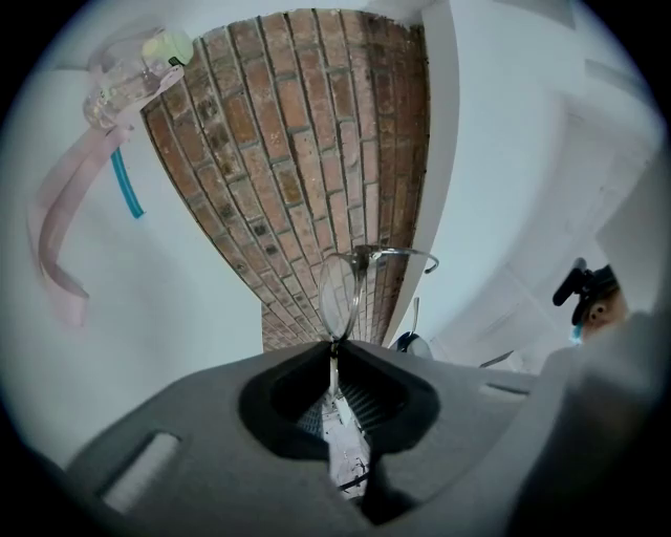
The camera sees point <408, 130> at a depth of 0.359 m.
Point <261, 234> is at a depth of 0.440 m.
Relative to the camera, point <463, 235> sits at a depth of 0.560 m.
